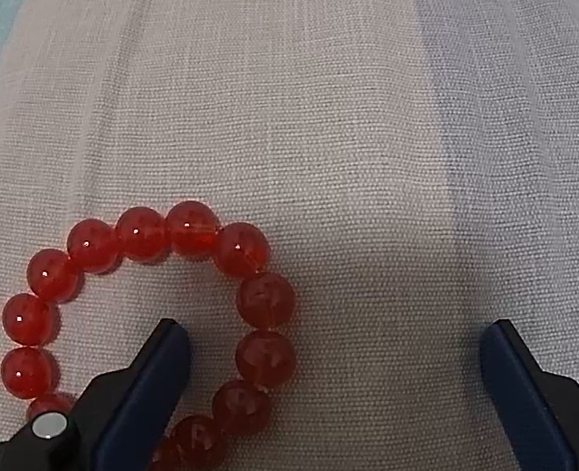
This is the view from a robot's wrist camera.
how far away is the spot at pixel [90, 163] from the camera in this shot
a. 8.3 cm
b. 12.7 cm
b
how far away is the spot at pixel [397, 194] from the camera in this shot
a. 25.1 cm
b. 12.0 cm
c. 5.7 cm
b
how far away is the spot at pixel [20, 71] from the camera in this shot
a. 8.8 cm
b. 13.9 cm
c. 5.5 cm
b
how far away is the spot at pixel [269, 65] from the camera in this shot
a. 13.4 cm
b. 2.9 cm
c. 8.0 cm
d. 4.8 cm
a
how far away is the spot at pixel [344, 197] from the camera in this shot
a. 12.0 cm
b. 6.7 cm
a
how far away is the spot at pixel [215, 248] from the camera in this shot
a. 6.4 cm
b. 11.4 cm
b
